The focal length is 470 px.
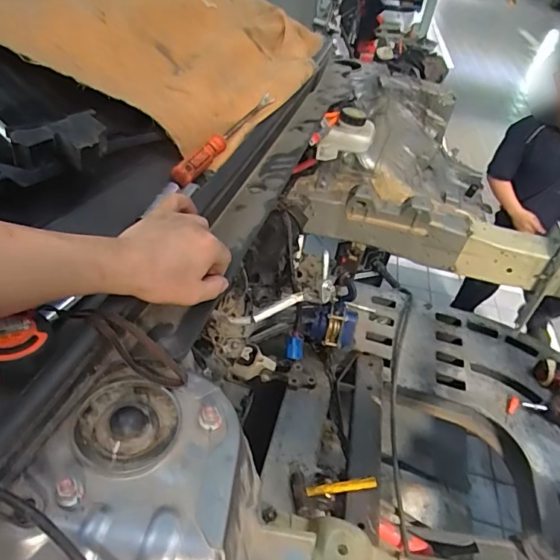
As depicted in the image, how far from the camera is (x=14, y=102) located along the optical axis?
1.738ft

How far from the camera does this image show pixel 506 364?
2.14 m

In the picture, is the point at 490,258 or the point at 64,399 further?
the point at 490,258

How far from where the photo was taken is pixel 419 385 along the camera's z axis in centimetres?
192.5

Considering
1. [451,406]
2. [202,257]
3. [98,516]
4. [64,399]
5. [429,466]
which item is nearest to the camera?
[98,516]

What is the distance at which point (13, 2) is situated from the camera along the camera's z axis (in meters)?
0.65

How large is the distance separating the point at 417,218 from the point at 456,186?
313 mm

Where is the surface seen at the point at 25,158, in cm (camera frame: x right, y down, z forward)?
(-26.0, -12.4, 45.7)

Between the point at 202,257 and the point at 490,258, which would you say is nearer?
the point at 202,257

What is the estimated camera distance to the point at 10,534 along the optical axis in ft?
1.05

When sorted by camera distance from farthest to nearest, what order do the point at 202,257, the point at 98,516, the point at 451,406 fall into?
the point at 451,406, the point at 202,257, the point at 98,516

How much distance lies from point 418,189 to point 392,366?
2.582 ft

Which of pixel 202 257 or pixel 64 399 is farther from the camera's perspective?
pixel 202 257

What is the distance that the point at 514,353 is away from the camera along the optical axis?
86.28 inches

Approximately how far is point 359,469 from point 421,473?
83.1 centimetres

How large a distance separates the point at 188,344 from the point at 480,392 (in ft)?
5.82

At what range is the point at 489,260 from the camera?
146.2 centimetres

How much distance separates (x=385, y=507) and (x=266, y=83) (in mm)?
1487

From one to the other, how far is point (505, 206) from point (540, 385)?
89.0cm

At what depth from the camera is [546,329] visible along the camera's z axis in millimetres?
2612

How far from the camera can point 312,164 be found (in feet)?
3.87

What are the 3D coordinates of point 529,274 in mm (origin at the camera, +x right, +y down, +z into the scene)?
(711, -17, 1452)

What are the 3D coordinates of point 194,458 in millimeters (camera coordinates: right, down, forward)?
(-70, 143, 379)
